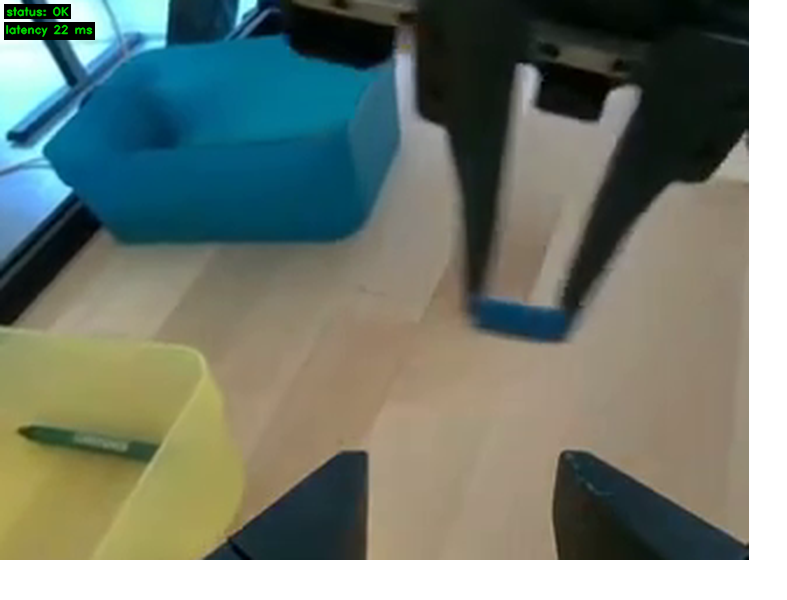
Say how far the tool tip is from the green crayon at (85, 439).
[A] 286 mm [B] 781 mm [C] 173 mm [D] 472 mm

A

